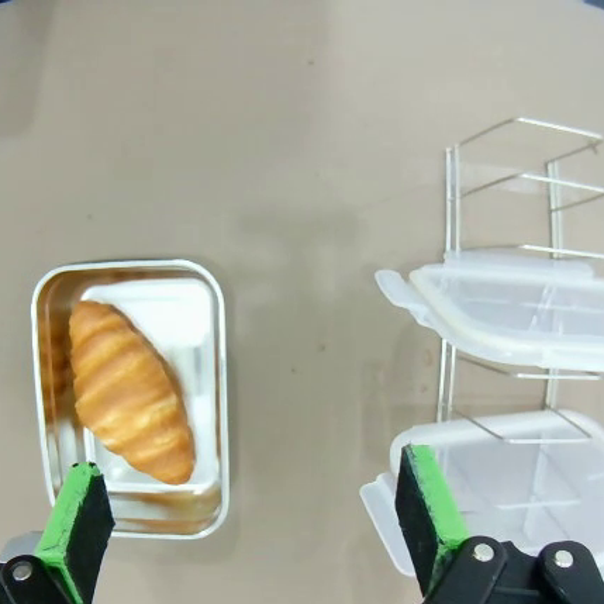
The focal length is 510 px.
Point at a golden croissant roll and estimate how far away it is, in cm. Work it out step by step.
Location: (128, 401)
Edges: (100, 303), (149, 475)
Apparent size = sqrt((149 - 100)^2 + (475 - 303)^2) = 179 px
Real size ≈ 12.7 cm
Depth = focal length * real size / apparent size = 510 * 12.7 / 179 = 36.2 cm
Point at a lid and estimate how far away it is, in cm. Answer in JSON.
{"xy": [517, 310], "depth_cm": 24.0}
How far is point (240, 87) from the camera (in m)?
0.338
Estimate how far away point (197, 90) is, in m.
0.340
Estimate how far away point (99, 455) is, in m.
0.379
